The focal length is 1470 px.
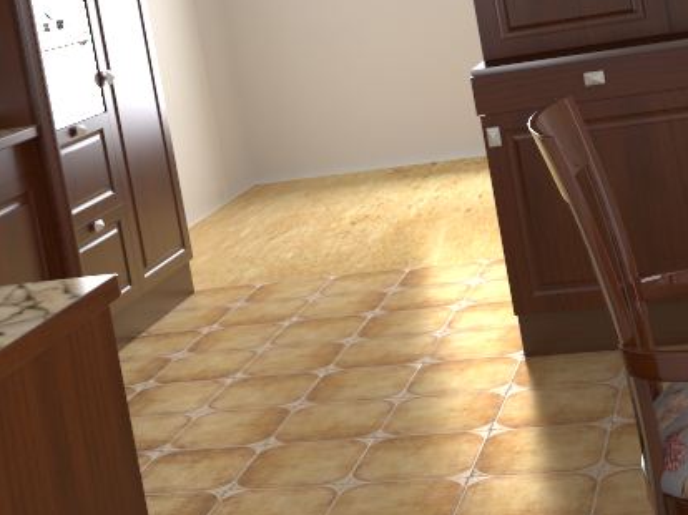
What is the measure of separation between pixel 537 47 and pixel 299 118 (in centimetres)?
386

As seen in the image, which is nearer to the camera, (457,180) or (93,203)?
(93,203)

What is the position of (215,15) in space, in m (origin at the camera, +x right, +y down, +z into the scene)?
(-0.67, -1.26, 7.59)

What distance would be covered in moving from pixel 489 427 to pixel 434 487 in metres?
0.35

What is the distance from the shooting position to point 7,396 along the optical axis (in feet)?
5.51

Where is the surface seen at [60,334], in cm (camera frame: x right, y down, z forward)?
(-34, 9, 180)

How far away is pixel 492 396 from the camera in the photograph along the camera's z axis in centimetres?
381

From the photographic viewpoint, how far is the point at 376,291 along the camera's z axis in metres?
5.07

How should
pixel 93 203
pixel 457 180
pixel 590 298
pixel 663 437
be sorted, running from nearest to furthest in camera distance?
pixel 663 437, pixel 590 298, pixel 93 203, pixel 457 180

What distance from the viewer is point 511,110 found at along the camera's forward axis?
3.86m

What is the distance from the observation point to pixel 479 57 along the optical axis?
7420 millimetres

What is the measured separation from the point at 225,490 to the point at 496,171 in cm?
110

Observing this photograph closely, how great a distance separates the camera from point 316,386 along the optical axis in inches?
163

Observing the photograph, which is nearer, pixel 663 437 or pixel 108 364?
pixel 663 437

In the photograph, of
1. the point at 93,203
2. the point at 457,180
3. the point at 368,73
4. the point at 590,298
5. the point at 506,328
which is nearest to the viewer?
the point at 590,298

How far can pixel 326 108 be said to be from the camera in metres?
7.69

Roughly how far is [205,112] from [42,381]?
222 inches

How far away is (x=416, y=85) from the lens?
7541 millimetres

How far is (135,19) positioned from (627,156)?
2.09m

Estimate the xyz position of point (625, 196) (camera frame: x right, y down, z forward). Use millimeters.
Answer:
(723, -160, 3845)

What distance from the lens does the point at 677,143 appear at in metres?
3.78

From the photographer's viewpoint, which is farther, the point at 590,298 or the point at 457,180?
the point at 457,180

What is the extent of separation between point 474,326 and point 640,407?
8.89 feet
